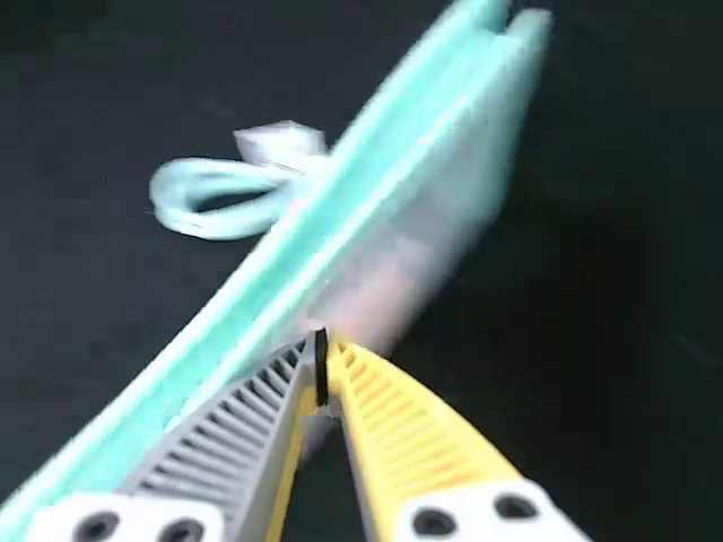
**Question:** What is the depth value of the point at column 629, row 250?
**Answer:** 234 millimeters

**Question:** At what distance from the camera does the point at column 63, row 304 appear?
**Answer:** 293 millimeters

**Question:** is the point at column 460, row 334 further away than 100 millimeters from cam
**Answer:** Yes

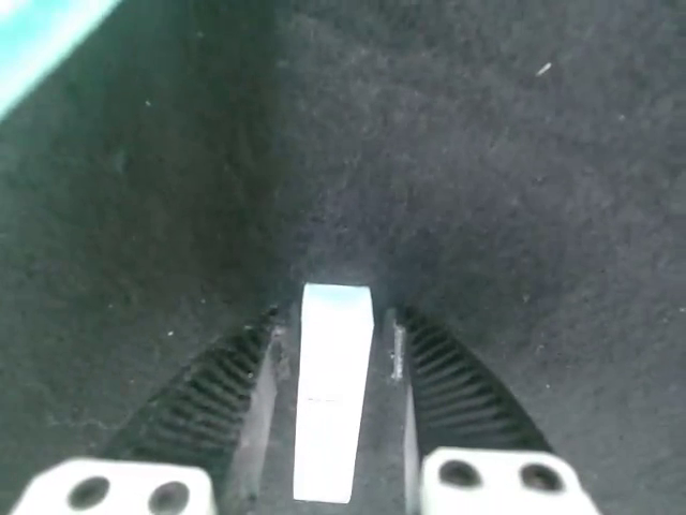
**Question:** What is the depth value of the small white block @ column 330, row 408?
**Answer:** 129 millimeters

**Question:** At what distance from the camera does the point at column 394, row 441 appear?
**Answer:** 155 millimeters

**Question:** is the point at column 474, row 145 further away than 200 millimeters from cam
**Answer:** No

